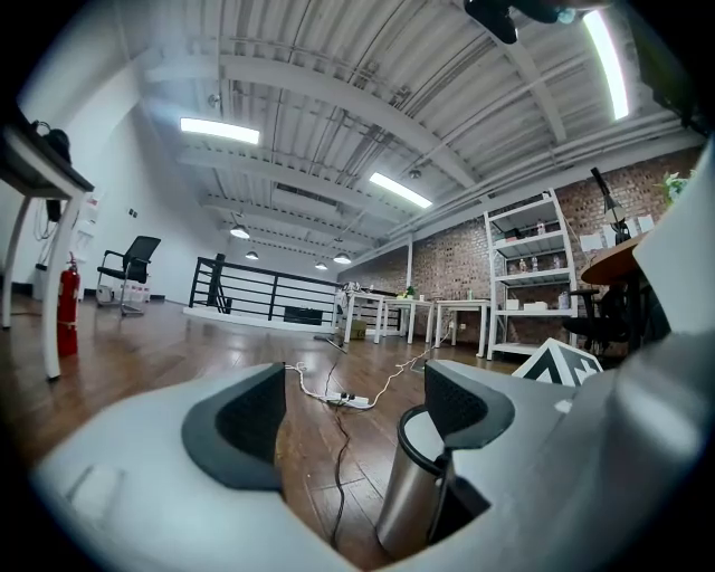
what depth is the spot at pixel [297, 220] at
181.6in
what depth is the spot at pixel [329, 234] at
199.1in
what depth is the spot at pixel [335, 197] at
126.0in
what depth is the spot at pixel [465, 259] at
112.5in
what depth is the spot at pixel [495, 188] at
84.2in
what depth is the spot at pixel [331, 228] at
200.1in
